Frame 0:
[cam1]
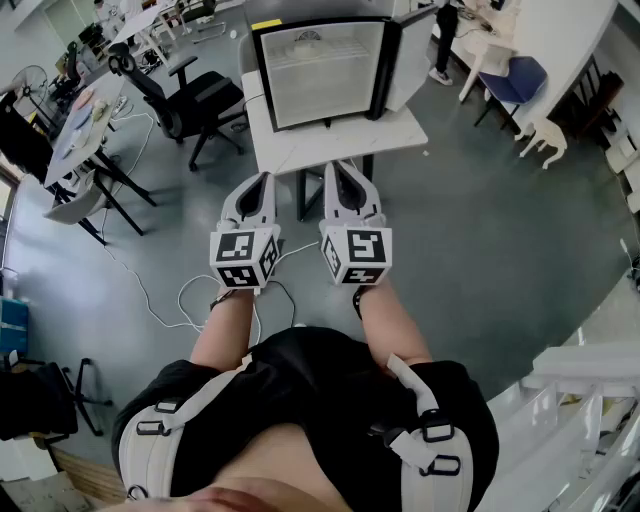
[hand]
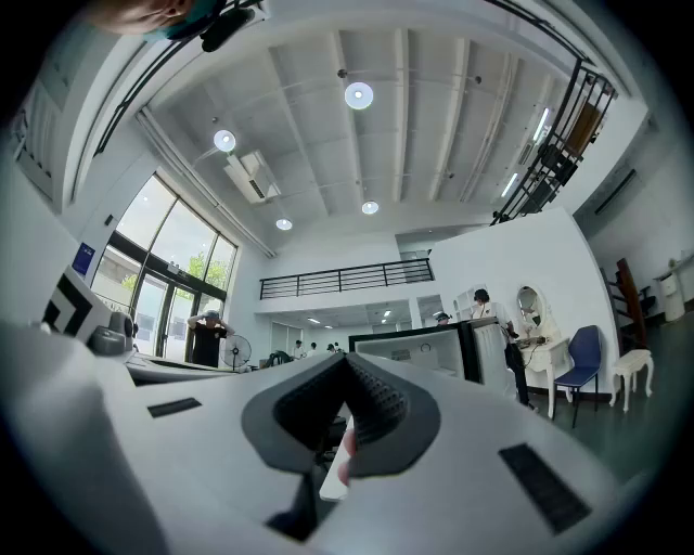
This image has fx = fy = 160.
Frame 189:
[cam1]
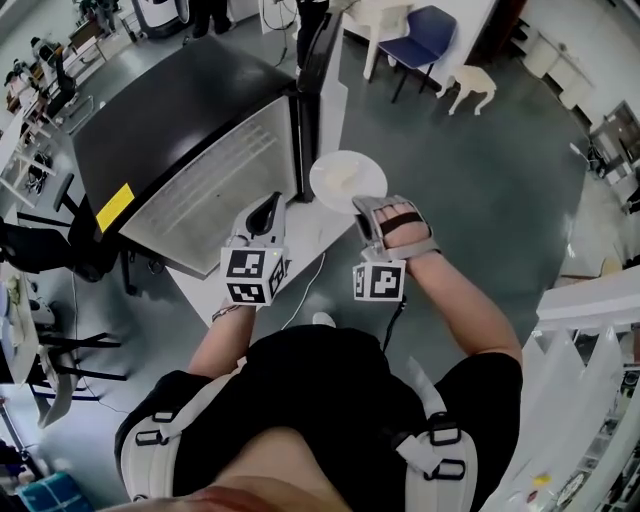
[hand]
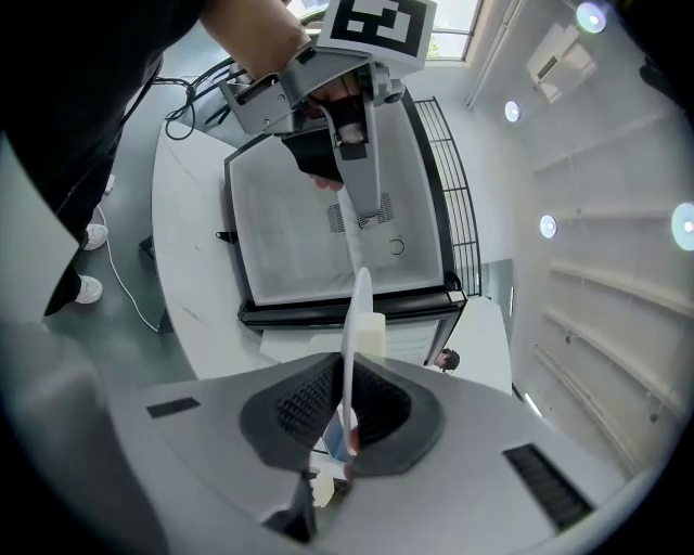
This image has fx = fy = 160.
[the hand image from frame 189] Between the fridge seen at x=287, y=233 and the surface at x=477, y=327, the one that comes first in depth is the fridge seen at x=287, y=233.
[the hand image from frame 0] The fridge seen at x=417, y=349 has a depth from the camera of 0.7 metres.
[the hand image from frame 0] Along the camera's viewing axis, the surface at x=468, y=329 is 0.5 metres out.
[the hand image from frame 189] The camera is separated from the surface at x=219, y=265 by 0.3 metres.
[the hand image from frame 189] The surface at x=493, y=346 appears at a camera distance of 2.0 metres.
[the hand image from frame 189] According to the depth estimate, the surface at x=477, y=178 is 3.2 metres from the camera.
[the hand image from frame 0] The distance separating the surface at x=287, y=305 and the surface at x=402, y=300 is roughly 3.5 metres.
